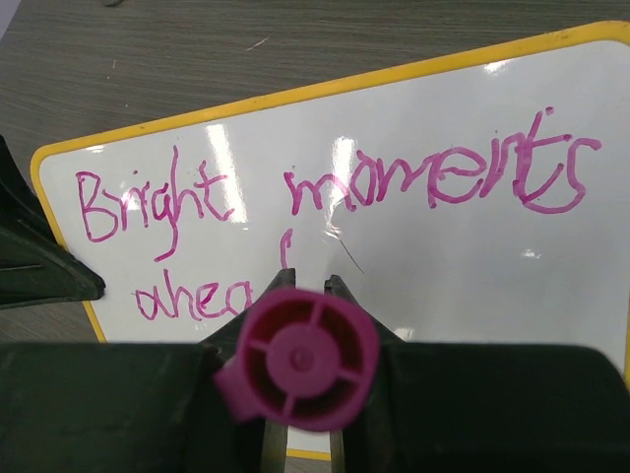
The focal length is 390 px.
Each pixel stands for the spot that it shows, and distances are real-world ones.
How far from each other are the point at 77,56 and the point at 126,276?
37.7cm

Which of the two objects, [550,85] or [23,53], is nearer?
[550,85]

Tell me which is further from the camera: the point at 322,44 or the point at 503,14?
the point at 322,44

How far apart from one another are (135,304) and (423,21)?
1.004 ft

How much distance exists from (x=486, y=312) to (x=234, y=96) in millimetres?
295

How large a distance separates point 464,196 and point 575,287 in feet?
0.19

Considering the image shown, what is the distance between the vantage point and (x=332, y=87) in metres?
0.16

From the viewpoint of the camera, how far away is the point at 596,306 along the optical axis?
0.15m

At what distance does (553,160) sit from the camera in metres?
0.14

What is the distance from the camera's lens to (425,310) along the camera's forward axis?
17.8 cm

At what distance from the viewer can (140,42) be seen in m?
0.43

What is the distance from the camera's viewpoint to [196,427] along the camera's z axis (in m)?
0.04

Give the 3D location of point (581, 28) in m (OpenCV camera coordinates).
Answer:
(0.088, -0.069, 0.127)

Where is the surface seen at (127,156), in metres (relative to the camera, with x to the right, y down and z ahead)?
(-0.097, -0.041, 0.197)

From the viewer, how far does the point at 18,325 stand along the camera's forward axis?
38.1 cm

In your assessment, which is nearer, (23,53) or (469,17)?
(469,17)

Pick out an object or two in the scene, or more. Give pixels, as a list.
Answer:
- magenta marker [297,356]

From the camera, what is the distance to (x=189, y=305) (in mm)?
221
